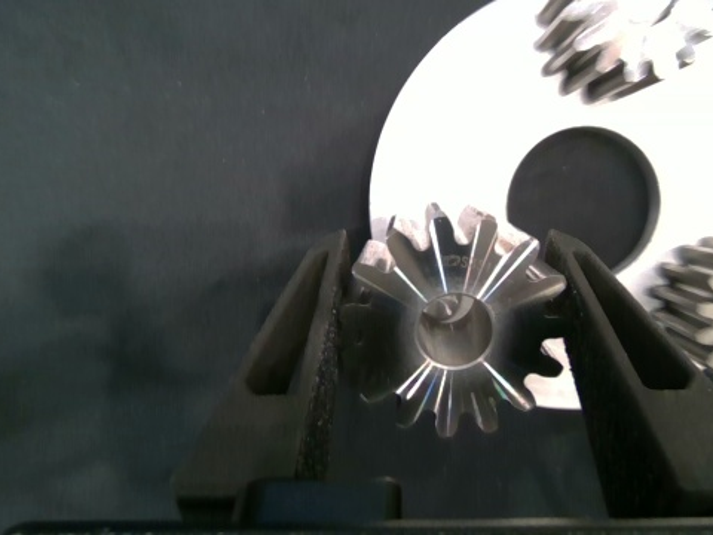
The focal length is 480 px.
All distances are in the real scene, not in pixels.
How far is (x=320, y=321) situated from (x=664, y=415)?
60mm

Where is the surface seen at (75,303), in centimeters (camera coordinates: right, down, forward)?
(-9.9, 1.3, 18.0)

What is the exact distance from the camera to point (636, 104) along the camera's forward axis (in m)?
0.143

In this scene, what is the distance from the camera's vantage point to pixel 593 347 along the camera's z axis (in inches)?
3.41

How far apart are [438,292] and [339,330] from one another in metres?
0.023

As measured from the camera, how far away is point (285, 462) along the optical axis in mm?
67

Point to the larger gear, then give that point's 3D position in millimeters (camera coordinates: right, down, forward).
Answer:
(449,330), at (20, 14, 103)

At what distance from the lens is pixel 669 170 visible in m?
0.144

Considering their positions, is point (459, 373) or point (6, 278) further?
point (6, 278)

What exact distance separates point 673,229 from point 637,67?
5.3 centimetres

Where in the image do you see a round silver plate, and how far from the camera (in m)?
[440, 134], 0.150 m

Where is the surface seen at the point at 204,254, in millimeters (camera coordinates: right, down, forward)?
(-52, -4, 171)

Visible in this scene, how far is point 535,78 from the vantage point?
14.5 centimetres

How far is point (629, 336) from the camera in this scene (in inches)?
3.38

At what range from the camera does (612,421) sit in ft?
0.261

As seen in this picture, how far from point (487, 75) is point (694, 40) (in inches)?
2.35

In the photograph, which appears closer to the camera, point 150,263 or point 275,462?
point 275,462

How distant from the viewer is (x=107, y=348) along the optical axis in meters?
0.181

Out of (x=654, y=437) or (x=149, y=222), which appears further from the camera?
(x=149, y=222)
